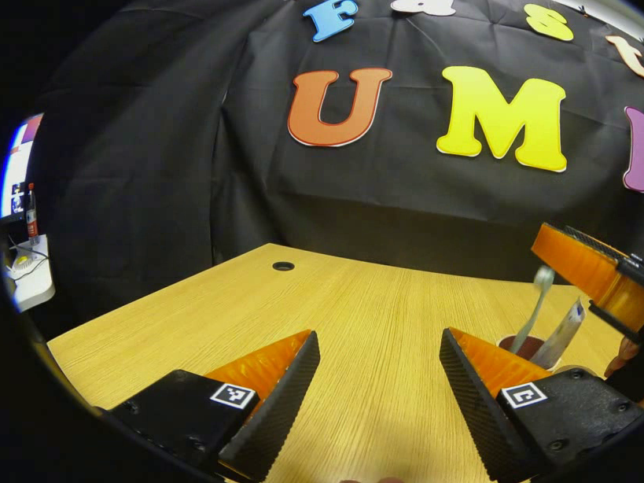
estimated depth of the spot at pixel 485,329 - 31.9 centimeters
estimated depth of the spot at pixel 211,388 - 7.8 centimeters
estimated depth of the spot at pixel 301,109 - 61.8 centimeters
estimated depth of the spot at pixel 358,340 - 31.0 centimeters
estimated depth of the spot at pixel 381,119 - 54.2 centimeters
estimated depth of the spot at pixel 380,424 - 16.6 centimeters
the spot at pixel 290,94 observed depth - 62.4 centimeters
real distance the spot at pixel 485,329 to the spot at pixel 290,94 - 81.2 centimeters
